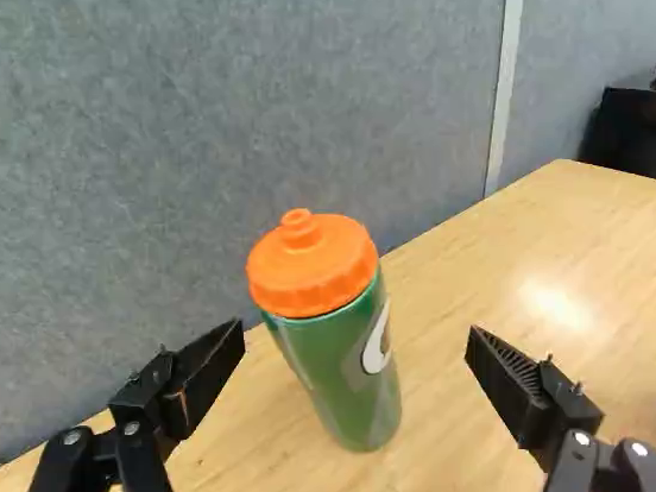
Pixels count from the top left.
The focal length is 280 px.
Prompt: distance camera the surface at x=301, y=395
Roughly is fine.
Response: The camera is 29 cm from the surface at x=301, y=395.

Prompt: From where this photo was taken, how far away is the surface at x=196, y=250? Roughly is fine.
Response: Roughly 34 cm from the viewpoint.

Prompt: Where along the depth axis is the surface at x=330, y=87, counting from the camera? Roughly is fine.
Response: 34 cm or so.

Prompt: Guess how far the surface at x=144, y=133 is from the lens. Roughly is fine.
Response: 28 cm from the camera.

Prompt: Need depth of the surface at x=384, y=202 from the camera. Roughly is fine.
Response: Close to 45 cm.

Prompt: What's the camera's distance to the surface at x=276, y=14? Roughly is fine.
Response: The surface at x=276, y=14 sits about 29 cm away.

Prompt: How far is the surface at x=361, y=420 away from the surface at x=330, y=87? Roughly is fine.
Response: ~34 cm

